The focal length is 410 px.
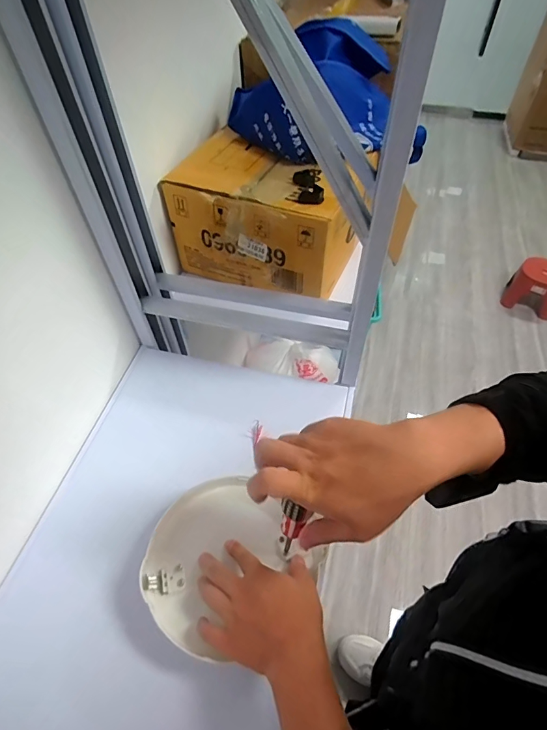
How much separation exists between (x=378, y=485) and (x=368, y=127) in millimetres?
789

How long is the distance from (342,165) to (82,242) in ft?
1.237

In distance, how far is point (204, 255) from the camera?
82.8cm

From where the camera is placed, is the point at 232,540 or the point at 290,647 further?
the point at 232,540

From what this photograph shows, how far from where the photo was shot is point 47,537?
0.598m

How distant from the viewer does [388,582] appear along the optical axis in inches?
55.75

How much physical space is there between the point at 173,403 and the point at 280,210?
370 mm

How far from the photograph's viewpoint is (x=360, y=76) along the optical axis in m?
0.840

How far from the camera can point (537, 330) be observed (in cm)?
206.6

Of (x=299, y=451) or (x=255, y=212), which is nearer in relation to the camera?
(x=299, y=451)

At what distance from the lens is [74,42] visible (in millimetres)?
445

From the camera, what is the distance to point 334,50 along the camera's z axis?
76.1 cm

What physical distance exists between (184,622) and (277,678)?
15.1 centimetres

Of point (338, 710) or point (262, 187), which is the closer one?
point (338, 710)

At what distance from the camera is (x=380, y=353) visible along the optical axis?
1.898 m

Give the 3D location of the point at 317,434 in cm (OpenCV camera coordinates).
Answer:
(3.9, 6.2, 36.4)

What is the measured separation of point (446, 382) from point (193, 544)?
174.3cm

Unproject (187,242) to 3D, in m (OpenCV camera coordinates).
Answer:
(-0.174, -0.247, 0.821)

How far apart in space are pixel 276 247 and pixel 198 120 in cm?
42.1

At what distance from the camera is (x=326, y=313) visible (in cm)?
68.2

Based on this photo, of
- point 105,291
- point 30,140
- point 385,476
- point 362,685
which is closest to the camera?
point 385,476

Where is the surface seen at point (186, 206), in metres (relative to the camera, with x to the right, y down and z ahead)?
(-0.162, -0.293, 0.753)

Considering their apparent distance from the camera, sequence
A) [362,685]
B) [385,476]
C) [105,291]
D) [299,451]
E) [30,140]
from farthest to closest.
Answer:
[362,685] → [105,291] → [30,140] → [299,451] → [385,476]
